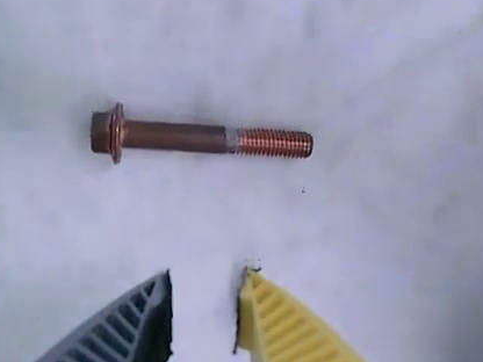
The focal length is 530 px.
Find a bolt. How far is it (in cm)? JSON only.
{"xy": [200, 138], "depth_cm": 16.9}
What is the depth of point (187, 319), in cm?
21.2
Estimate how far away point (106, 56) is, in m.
0.164
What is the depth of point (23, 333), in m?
0.215
